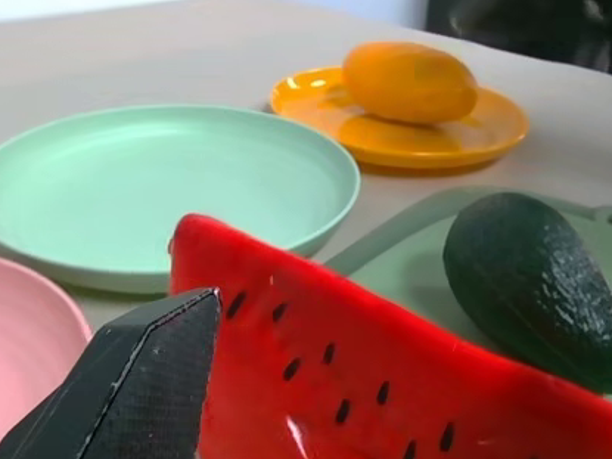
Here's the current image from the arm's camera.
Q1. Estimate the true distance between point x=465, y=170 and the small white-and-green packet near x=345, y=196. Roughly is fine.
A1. no small white-and-green packet visible

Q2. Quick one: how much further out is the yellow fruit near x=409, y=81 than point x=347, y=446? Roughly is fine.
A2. 0.27 metres

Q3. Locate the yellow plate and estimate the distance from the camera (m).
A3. x=485, y=137, 0.42 metres

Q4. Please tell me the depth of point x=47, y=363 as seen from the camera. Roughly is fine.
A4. 0.20 metres

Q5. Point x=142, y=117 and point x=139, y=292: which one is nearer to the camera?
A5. point x=139, y=292

